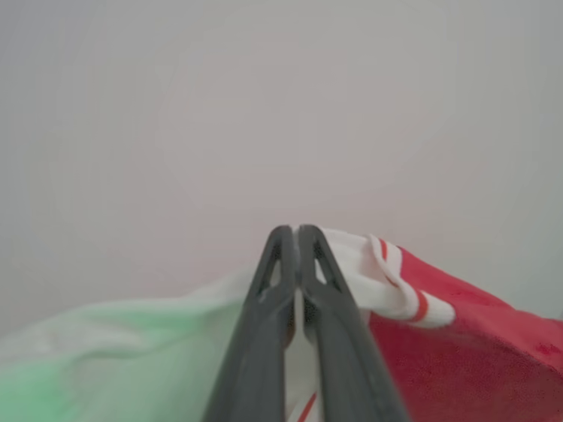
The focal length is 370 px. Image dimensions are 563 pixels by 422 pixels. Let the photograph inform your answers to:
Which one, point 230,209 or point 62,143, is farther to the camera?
point 230,209

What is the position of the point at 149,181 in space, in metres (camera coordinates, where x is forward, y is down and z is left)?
(0.268, -0.021, 0.095)

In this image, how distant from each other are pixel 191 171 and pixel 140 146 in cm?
3.9

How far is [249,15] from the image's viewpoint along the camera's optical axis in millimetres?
262

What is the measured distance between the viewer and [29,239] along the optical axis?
256 millimetres

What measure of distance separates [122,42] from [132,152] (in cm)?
7.3

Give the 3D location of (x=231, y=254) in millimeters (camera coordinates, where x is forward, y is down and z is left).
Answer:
(312, 35, 41)

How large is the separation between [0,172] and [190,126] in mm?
123

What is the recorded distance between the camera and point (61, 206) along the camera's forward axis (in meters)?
0.253

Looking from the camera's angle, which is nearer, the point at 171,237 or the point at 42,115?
the point at 42,115

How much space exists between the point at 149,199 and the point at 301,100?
141 millimetres

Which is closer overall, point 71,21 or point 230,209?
point 71,21

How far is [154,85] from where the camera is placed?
251 millimetres

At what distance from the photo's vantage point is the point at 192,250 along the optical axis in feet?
0.972

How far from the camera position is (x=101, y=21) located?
232 mm

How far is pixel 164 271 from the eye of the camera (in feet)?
0.956

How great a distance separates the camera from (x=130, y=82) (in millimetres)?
245
